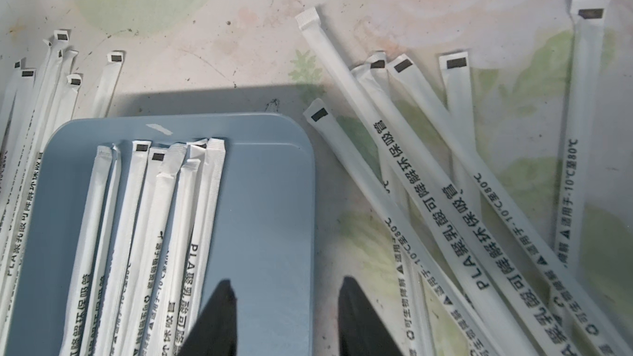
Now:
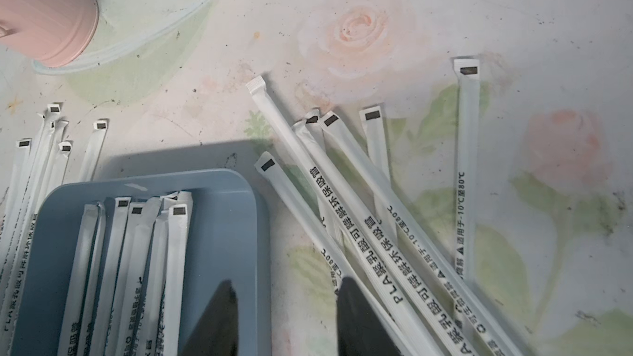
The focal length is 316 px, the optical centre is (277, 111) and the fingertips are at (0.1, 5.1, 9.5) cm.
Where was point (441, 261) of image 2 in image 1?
[542, 245]
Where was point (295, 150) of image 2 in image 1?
[355, 100]
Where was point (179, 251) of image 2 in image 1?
[207, 205]
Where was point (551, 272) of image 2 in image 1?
out of view
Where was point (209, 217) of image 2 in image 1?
[244, 171]
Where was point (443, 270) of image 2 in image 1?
[545, 255]
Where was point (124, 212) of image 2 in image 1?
[143, 157]
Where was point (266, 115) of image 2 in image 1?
[319, 55]
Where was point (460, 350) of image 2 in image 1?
[561, 351]
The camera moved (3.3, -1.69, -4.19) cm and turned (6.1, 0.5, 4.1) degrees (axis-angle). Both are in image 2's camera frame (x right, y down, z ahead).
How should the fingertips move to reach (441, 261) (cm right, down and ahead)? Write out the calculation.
In image 1: (542, 245)
Lens distortion: small
Corrected for the turn = (542, 245) rotated by (-6.1, -0.5, -4.1) degrees = (561, 265)
Parallax in x = 561 - 441 = 120 px
Pixels from centre = 561 - 277 = 284 px
Depth = (focal length * move right - pixels from centre * move ahead) / parallax = (316 * 3.3 - 284 * (-4.19)) / 120 = (1042.8 - (-1189.96)) / 120 = 2232.76 / 120 = 18.6 cm
Right of the camera ≈ 9.7 cm
Down from the camera ≈ 8.3 cm
Offset = (right, down, depth) - fingertips = (9.7, 8.3, 18.6) - (0.1, 5.1, 9.5) = (9.6, 3.2, 9.1) cm
Between the fingers? no
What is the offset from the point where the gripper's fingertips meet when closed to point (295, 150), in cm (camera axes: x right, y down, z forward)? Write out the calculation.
In image 1: (355, 100)
Lens distortion: small
Corrected for the turn = (355, 100) rotated by (-6.1, -0.5, -4.1) degrees = (352, 128)
Parallax in x = 352 - 295 = 57 px
Pixels from centre = 352 - 277 = 75 px
Depth = (focal length * move right - pixels from centre * move ahead) / parallax = (316 * 3.3 - 75 * (-4.19)) / 57 = (1042.8 - (-314.25)) / 57 = 1357.05 / 57 = 23.8 cm
Right of the camera = (x - centre x) * depth / focal length = (295 - 277) * 23.8 / 316 = 1.4 cm
Down from the camera = (y - centre y) * depth / focal length = (150 - 111) * 23.8 / 316 = 2.9 cm
Offset = (right, down, depth) - fingertips = (1.4, 2.9, 23.8) - (0.1, 5.1, 9.5) = (1.3, -2.2, 14.3) cm
Between the fingers? no
